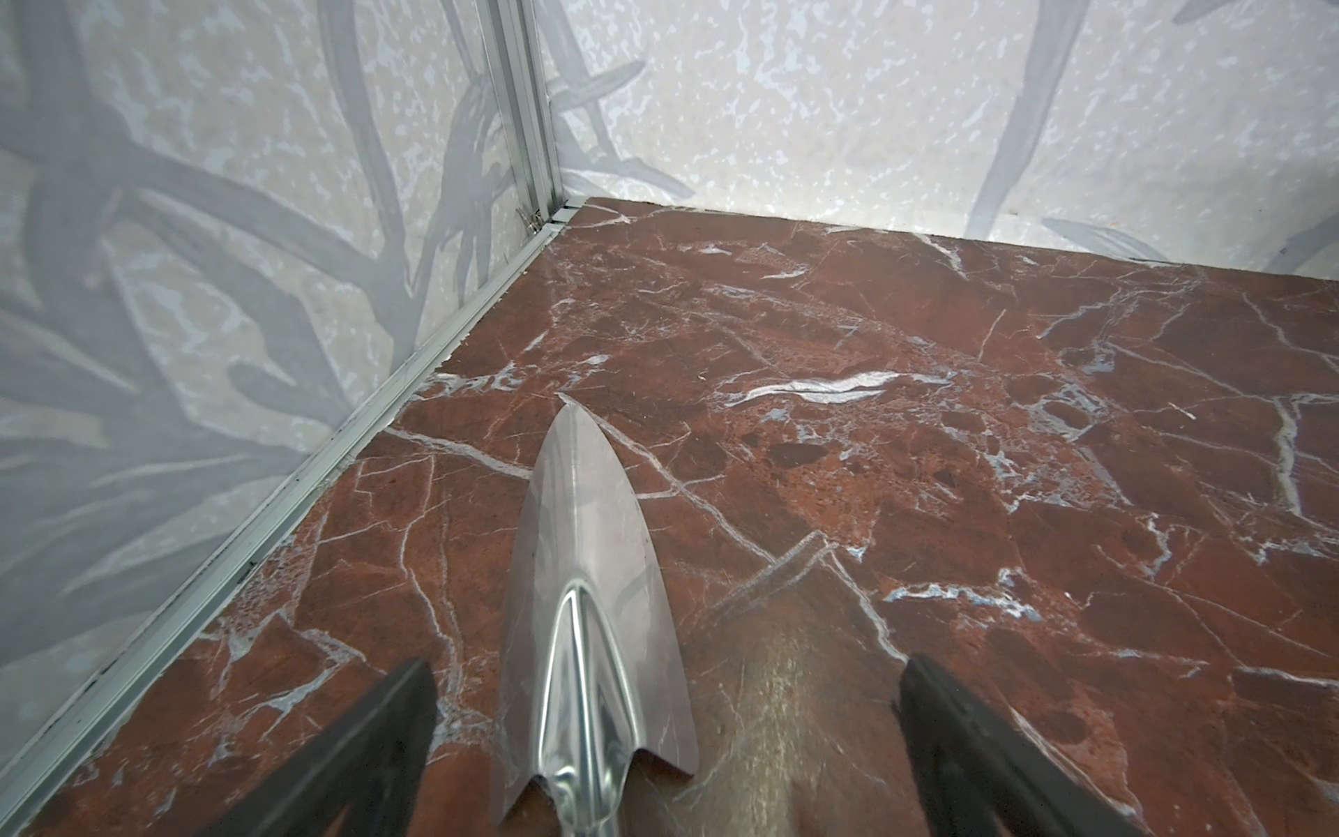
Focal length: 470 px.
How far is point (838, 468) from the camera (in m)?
0.221
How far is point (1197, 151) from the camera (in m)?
0.324
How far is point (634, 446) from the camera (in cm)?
23.4
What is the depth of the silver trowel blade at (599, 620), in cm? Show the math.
Real size ~ 6.2 cm
Edges: (503, 614), (673, 625)
Size in pixels = sqrt((673 - 503)**2 + (625 - 614)**2) = 170 px
Distance = focal length * real size / size in pixels = 470 * 6.2 / 170 = 17.1 cm
